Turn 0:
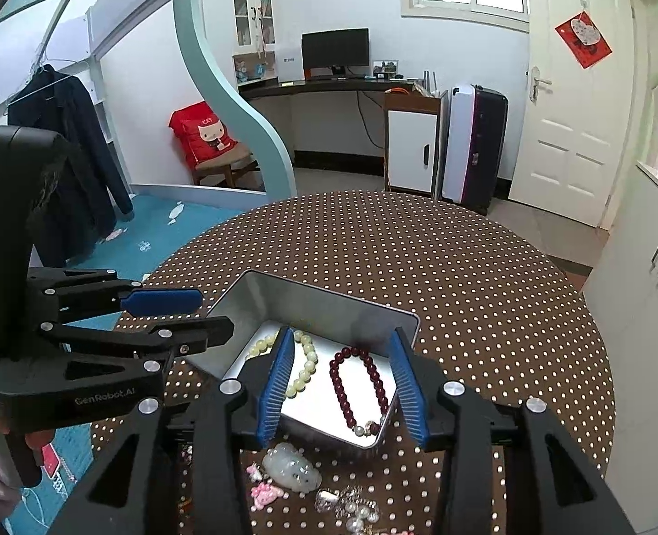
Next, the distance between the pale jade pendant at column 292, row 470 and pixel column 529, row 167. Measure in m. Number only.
2.15
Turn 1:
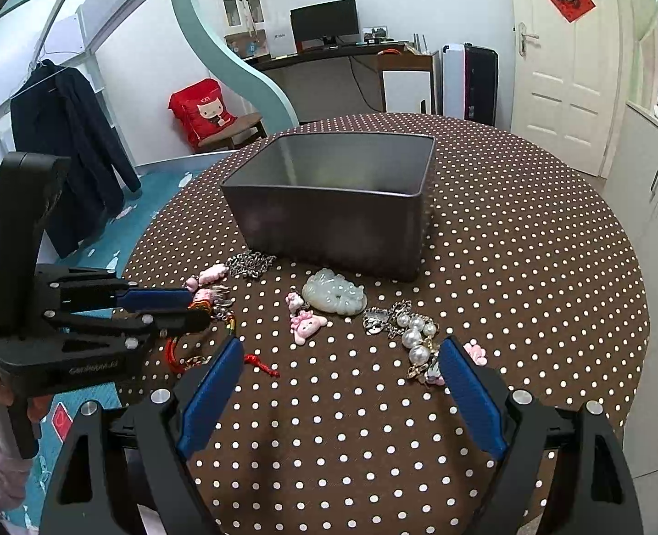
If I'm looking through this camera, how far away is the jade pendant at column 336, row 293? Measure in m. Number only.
0.18
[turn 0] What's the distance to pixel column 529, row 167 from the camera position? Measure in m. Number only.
1.53
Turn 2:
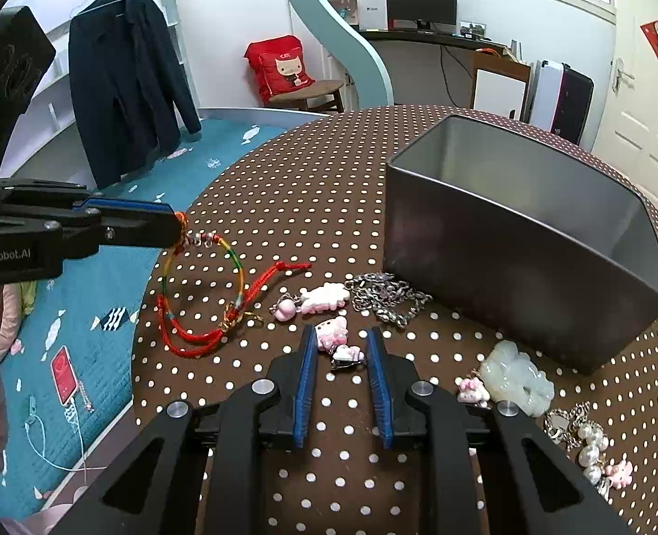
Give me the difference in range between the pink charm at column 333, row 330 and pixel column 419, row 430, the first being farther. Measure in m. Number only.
0.07
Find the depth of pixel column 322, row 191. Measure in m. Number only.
0.22
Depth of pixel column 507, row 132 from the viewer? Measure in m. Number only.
0.14
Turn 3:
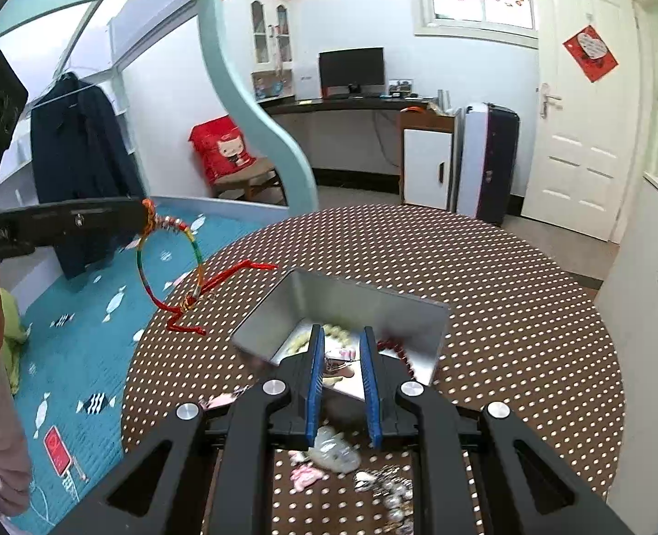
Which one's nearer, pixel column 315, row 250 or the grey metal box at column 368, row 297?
grey metal box at column 368, row 297
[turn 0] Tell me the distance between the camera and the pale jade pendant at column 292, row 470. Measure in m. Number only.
0.16
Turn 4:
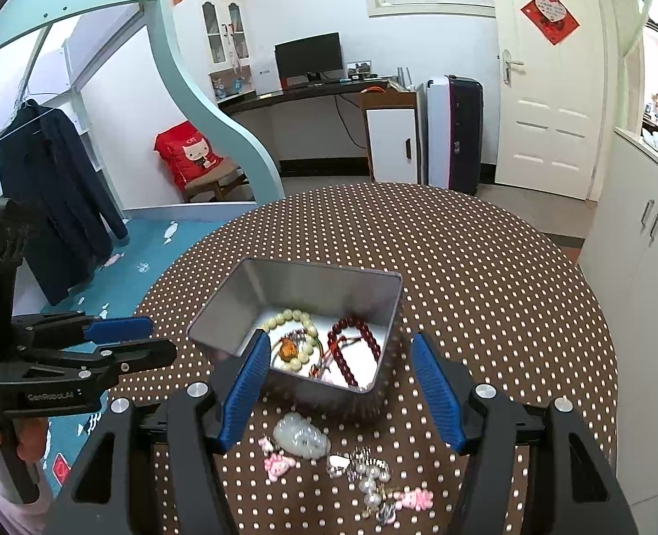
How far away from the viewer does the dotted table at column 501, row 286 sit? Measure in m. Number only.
0.25
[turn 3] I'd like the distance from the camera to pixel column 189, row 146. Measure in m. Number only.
1.59
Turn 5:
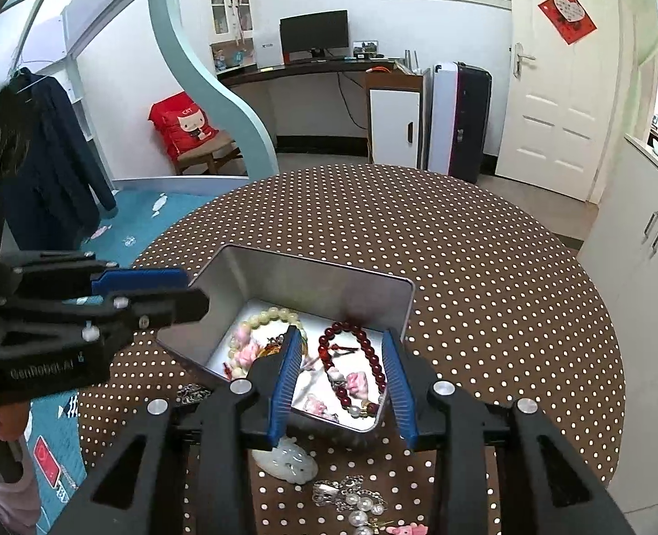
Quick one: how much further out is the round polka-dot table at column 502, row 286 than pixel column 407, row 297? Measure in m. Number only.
0.06
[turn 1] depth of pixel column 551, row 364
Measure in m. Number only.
0.12
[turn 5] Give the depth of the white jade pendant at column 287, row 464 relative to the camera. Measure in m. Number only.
0.15
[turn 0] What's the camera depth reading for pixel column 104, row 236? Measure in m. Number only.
1.04
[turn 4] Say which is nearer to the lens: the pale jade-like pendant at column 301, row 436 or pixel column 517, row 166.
pale jade-like pendant at column 301, row 436
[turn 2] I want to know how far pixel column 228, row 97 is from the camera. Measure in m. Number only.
1.43
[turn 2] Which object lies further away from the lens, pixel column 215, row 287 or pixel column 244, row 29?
pixel column 244, row 29
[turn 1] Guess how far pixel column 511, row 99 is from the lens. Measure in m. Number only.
1.46
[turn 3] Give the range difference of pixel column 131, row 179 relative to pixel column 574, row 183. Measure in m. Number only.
-0.31
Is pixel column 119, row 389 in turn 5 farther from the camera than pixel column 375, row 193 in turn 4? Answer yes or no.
no
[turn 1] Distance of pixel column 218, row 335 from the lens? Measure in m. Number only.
0.19
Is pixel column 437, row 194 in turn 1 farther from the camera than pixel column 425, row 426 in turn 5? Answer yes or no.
yes
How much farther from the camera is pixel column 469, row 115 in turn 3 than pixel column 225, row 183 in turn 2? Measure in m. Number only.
1.02
